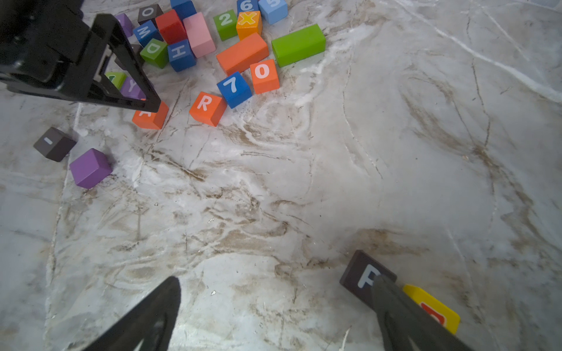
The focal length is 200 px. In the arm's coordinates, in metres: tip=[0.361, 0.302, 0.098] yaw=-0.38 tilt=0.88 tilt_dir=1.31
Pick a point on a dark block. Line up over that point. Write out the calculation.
Dark block: pixel (363, 267)
Where the gripper would land: (291, 277)
Offset right in the image ≈ 0.057 m
Offset up in the image ≈ 0.008 m
Image right, in the arm's axes = (cos(yaw), sin(yaw)) = (cos(-0.38), sin(-0.38)) = (0.929, -0.371)
Image up, in the arm's axes = (-sin(yaw), cos(yaw)) = (0.371, 0.929)
Move = offset right × image right + offset up × image up = 0.057 × (0.929, -0.371) + 0.008 × (0.371, 0.929) = (0.056, -0.014) m
Goal = tip + move = (0.361, 0.302) + (0.056, -0.014) = (0.417, 0.288) m
Distance to move = √(0.056² + (-0.014)²) = 0.058 m
Lined up already (within 0.02 m)? 0.058 ≥ 0.02, so no
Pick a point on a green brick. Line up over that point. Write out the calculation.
Green brick: pixel (301, 44)
Where the gripper would land: (291, 277)
Offset right in the image ≈ 0.020 m
Offset up in the image ≈ 0.231 m
Image right, in the arm's axes = (cos(yaw), sin(yaw)) = (cos(-0.38), sin(-0.38)) = (0.929, -0.371)
Image up, in the arm's axes = (-sin(yaw), cos(yaw)) = (0.371, 0.929)
Move = offset right × image right + offset up × image up = 0.020 × (0.929, -0.371) + 0.231 × (0.371, 0.929) = (0.104, 0.207) m
Goal = tip + move = (0.361, 0.302) + (0.104, 0.207) = (0.465, 0.509) m
Distance to move = √(0.104² + 0.207²) = 0.232 m
Lined up already (within 0.02 m)? 0.232 ≥ 0.02, so no
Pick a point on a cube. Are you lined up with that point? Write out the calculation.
Cube: pixel (90, 168)
Where the gripper would land: (291, 277)
Offset right in the image ≈ -0.212 m
Offset up in the image ≈ 0.096 m
Image right, in the arm's axes = (cos(yaw), sin(yaw)) = (cos(-0.38), sin(-0.38)) = (0.929, -0.371)
Image up, in the arm's axes = (-sin(yaw), cos(yaw)) = (0.371, 0.929)
Move = offset right × image right + offset up × image up = -0.212 × (0.929, -0.371) + 0.096 × (0.371, 0.929) = (-0.161, 0.168) m
Goal = tip + move = (0.361, 0.302) + (-0.161, 0.168) = (0.200, 0.470) m
Distance to move = √((-0.161)² + 0.168²) = 0.233 m
Lined up (within 0.02 m)? 0.233 ≥ 0.02, so no
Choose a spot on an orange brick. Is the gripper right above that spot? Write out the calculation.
Orange brick: pixel (207, 108)
Where the gripper would land: (291, 277)
Offset right in the image ≈ -0.086 m
Offset up in the image ≈ 0.156 m
Image right, in the arm's axes = (cos(yaw), sin(yaw)) = (cos(-0.38), sin(-0.38)) = (0.929, -0.371)
Image up, in the arm's axes = (-sin(yaw), cos(yaw)) = (0.371, 0.929)
Move = offset right × image right + offset up × image up = -0.086 × (0.929, -0.371) + 0.156 × (0.371, 0.929) = (-0.022, 0.177) m
Goal = tip + move = (0.361, 0.302) + (-0.022, 0.177) = (0.339, 0.479) m
Distance to move = √((-0.022)² + 0.177²) = 0.178 m
Lined up (within 0.02 m)? 0.178 ≥ 0.02, so no
